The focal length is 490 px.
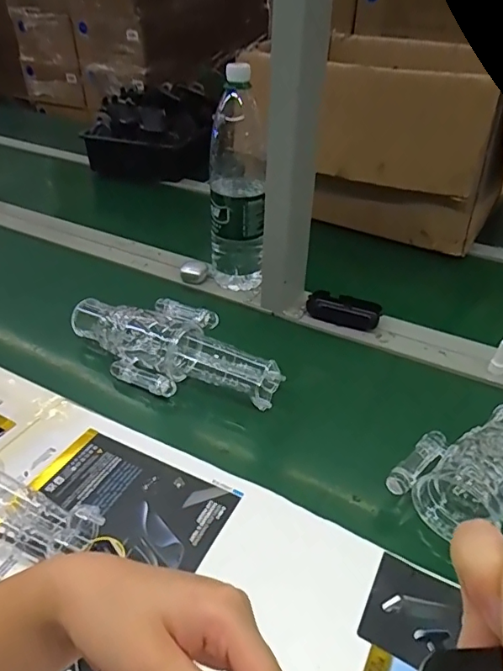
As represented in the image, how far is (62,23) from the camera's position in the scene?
6.555 feet

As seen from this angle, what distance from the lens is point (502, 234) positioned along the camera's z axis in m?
0.995

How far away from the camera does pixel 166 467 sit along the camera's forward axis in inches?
20.23

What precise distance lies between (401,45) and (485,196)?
421 millimetres

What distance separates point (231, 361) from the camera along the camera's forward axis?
24.11 inches

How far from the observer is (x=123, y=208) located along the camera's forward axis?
1.327 meters

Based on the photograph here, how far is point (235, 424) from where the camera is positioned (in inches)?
23.71

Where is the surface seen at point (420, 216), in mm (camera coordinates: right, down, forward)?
(303, -214, 883)

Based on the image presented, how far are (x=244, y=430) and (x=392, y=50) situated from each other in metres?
0.909

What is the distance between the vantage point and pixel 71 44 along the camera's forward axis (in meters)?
2.087

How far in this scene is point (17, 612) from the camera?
251mm

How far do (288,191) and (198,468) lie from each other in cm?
36.3

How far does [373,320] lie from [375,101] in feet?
1.181

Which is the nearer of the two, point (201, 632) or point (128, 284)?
point (201, 632)

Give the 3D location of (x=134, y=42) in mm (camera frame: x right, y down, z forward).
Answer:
(-477, -1192, 2000)

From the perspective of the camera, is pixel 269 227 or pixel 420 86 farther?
pixel 420 86

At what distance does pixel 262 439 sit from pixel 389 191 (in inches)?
20.30

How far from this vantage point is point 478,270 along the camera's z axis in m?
0.920

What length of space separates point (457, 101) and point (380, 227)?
0.239m

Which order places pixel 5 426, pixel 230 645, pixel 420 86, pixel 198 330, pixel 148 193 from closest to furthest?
pixel 230 645 < pixel 5 426 < pixel 198 330 < pixel 420 86 < pixel 148 193

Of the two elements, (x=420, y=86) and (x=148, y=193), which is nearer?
(x=420, y=86)

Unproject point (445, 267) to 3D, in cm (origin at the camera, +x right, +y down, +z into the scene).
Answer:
(36.5, -12.7, 92.6)

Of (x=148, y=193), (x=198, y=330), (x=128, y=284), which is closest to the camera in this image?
(x=198, y=330)
